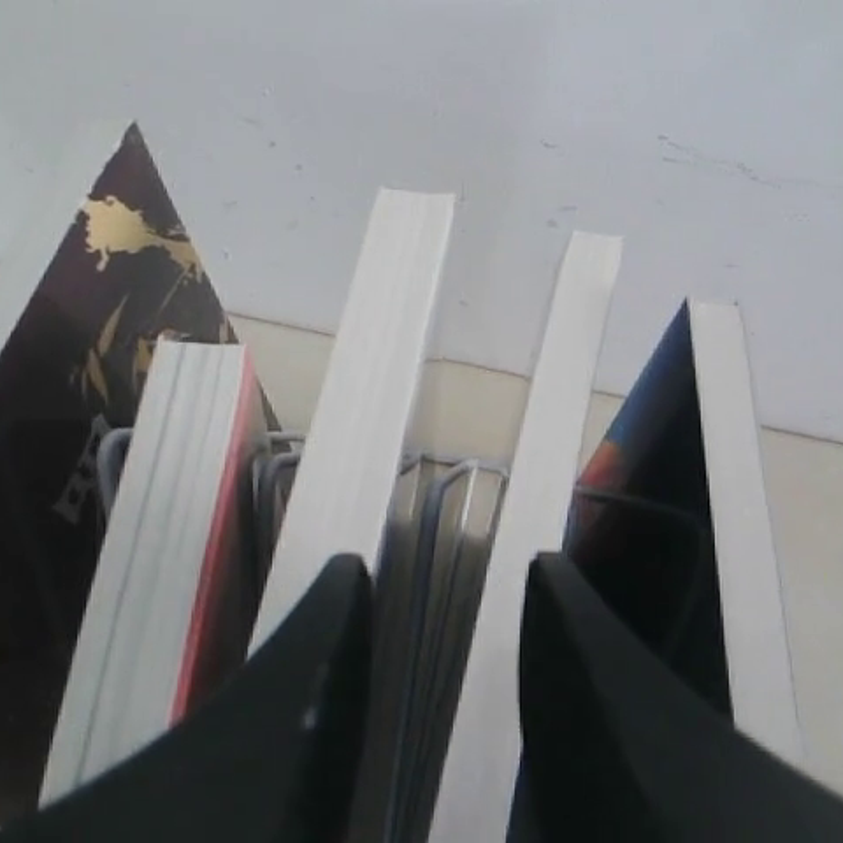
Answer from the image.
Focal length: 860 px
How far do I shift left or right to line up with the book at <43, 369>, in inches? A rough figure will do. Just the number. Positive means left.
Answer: +3
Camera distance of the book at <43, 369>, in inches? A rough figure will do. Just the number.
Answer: 7
